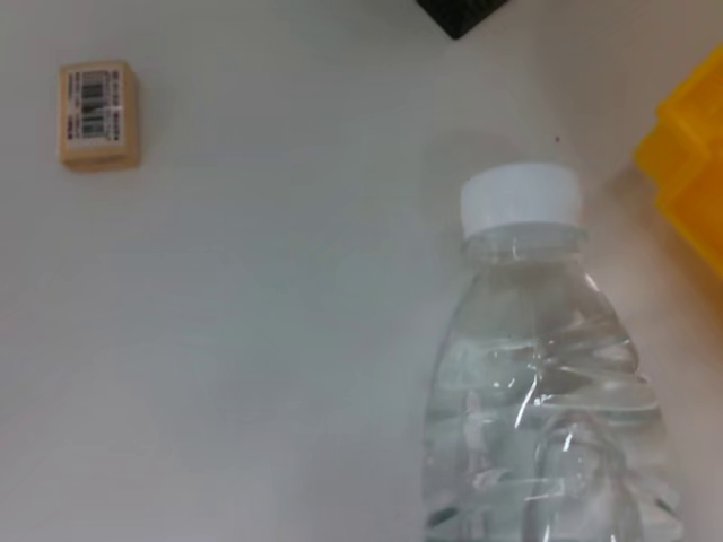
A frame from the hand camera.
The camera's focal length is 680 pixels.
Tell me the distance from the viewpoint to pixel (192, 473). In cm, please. Depth: 19.7 cm.
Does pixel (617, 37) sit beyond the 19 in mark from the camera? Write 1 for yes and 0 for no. 0
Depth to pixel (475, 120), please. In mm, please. About 224 mm.
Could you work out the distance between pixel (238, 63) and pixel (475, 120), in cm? I get 8.0 cm.
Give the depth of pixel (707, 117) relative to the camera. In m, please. The camera is 0.159 m from pixel (707, 117).
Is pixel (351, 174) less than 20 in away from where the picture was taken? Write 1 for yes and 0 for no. 1
